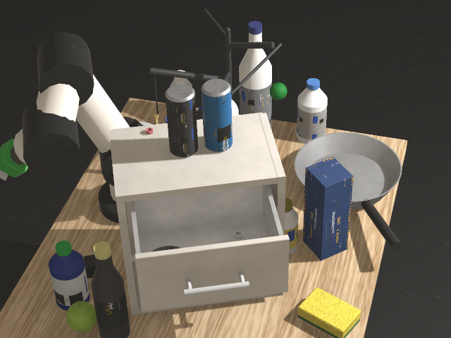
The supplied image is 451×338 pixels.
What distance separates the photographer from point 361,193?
213.3 cm

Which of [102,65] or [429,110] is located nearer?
[429,110]

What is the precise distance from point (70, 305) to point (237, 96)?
72.20 inches

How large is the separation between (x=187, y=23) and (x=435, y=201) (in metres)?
1.403

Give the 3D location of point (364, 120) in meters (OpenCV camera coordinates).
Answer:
(0.505, -0.178, 3.473)

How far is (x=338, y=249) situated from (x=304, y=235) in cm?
7.9

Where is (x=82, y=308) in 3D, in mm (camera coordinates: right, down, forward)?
(-274, 267, 1830)

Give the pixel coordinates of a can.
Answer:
[182,120]

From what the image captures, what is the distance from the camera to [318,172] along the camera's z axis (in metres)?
1.887

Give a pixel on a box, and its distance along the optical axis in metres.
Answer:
(327,208), 1.893 metres

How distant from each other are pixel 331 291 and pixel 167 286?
0.419m

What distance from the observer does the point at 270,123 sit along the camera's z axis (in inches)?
90.19

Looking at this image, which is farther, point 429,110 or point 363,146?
point 429,110

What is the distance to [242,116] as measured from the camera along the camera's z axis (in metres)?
1.849

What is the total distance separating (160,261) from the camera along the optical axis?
5.258 ft

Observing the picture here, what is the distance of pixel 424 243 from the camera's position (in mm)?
2988

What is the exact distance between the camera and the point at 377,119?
11.397 ft

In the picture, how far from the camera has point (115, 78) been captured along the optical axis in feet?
12.176

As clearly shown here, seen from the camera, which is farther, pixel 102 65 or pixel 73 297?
pixel 102 65
